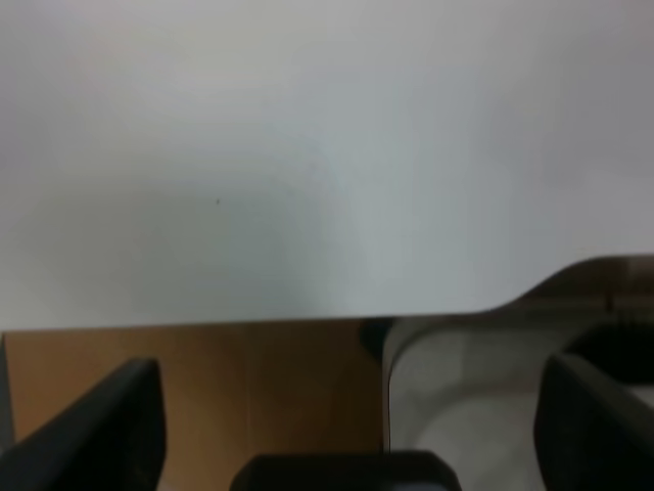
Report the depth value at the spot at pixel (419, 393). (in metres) Approx. 0.462 metres
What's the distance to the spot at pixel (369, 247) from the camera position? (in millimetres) Approx. 288 millimetres
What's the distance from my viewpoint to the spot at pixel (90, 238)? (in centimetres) Approx. 29.0 centimetres
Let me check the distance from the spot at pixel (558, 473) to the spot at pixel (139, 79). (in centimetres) Approx. 23.7 centimetres
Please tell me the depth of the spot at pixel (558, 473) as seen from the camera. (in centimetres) Approx. 11.4 centimetres
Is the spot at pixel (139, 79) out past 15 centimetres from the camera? Yes
